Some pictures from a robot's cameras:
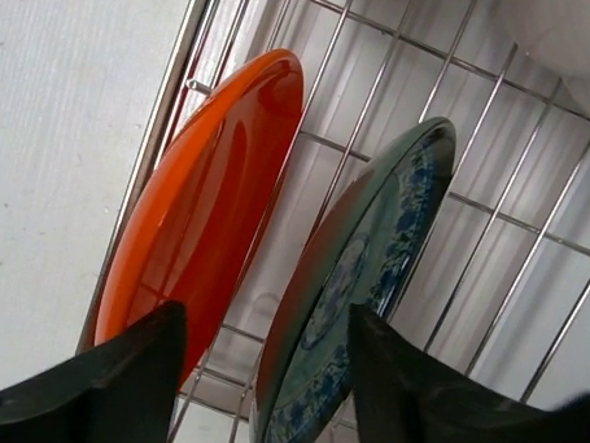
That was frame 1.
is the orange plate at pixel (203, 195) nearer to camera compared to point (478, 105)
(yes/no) Yes.
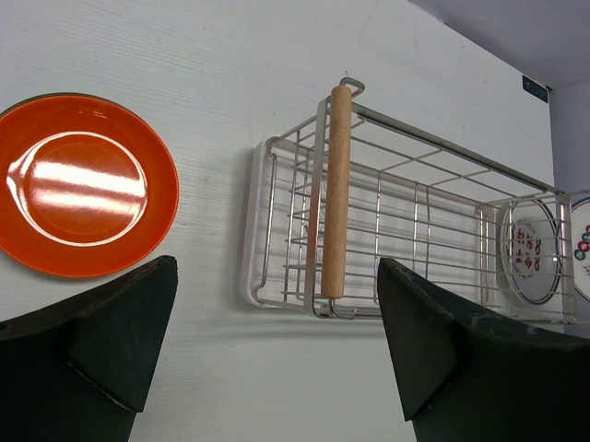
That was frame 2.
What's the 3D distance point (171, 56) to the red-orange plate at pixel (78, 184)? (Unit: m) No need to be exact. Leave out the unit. 0.16
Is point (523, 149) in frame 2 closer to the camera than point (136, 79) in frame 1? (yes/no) No.
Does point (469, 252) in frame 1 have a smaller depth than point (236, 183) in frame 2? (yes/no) Yes.
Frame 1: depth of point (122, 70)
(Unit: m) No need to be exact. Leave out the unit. 0.29
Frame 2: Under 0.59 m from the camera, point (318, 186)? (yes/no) Yes.
